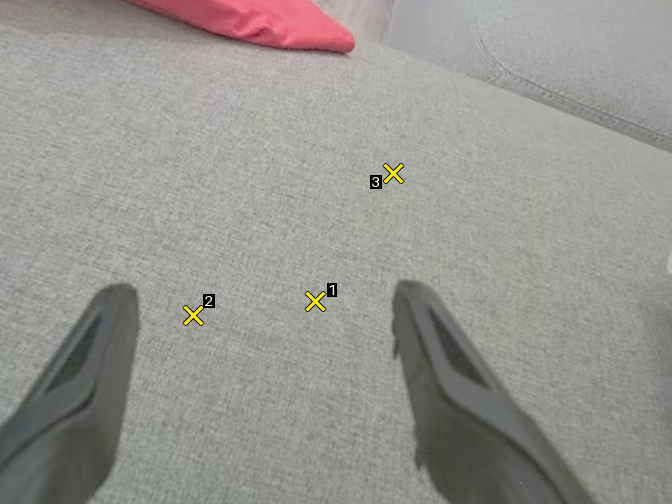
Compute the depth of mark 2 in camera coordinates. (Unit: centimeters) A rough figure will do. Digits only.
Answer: 20
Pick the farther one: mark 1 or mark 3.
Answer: mark 3
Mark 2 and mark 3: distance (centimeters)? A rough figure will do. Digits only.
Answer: 13
